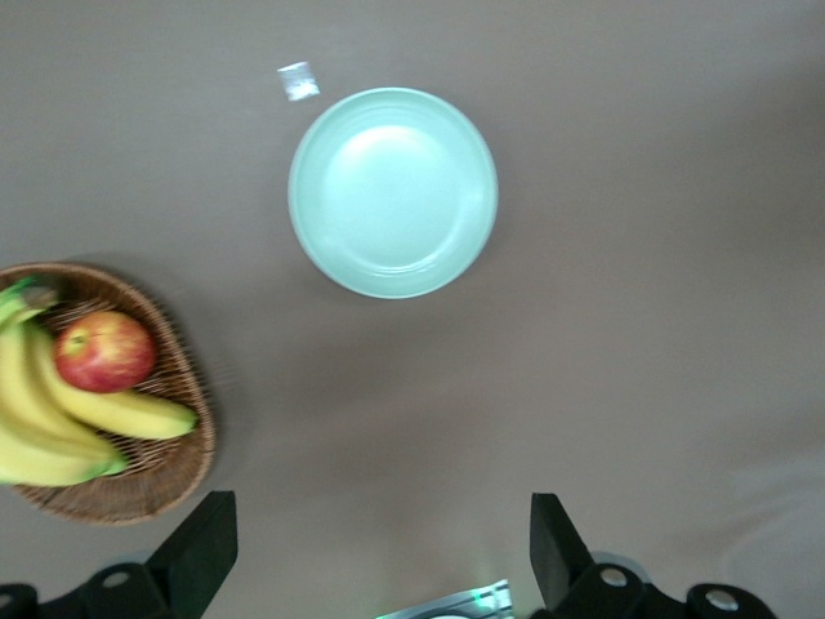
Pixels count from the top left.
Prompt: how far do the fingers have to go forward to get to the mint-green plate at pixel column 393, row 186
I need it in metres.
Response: Around 0.346 m.

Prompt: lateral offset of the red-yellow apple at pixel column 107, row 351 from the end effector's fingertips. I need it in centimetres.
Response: Left 25.9 cm.

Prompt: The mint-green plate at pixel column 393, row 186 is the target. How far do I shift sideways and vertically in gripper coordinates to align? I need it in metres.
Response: Left 0.013 m and up 0.160 m.

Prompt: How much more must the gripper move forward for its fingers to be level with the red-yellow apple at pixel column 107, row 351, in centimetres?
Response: Around 26.9 cm.

